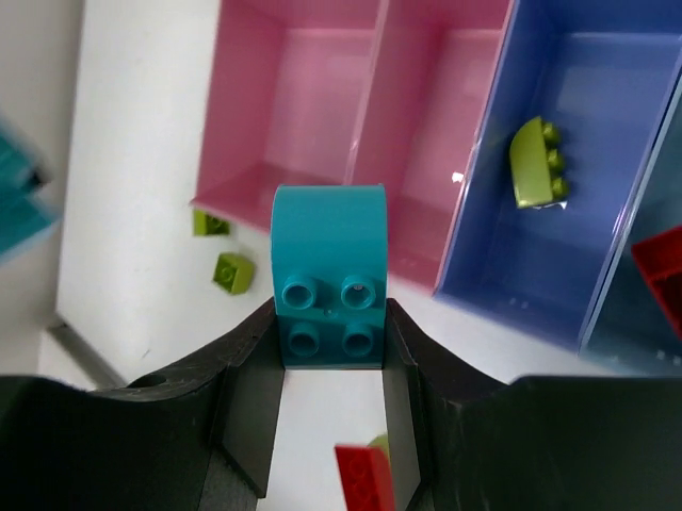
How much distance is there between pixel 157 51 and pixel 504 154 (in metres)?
0.43

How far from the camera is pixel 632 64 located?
0.23 m

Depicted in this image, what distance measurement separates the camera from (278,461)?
0.41 m

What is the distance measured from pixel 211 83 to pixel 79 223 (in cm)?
42.7

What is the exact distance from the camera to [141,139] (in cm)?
51.5

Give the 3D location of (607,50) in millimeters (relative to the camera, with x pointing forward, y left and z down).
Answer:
(236, -147, -116)

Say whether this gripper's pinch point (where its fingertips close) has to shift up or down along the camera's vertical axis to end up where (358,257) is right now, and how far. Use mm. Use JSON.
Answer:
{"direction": "up", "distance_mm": 18}

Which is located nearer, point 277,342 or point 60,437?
point 60,437

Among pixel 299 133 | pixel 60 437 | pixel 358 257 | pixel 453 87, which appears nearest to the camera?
pixel 60 437

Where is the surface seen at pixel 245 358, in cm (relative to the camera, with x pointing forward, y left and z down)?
(8.9, 2.2, 2.3)

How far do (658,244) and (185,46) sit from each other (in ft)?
1.55

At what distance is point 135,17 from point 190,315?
36.9 centimetres

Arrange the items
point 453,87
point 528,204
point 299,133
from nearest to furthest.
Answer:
point 528,204
point 453,87
point 299,133

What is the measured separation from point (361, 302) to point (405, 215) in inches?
8.09

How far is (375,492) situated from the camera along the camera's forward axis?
279mm

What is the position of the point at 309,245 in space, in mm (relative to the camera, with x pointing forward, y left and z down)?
(113, 11, -2)

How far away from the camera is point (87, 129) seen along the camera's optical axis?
58.9 cm

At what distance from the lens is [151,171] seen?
50.5cm

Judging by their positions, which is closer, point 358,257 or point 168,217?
point 358,257

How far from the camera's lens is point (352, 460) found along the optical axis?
0.29 meters

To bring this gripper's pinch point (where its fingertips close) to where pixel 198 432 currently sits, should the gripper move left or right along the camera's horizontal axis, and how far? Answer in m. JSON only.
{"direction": "left", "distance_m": 0.017}

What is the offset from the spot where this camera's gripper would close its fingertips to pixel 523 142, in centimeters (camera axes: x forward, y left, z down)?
(8.8, -10.5, -8.2)

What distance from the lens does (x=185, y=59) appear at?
45.6 cm

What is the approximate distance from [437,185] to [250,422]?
241 millimetres

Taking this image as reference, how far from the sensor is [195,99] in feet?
1.48

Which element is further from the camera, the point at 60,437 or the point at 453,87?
the point at 453,87

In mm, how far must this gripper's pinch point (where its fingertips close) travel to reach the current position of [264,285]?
271
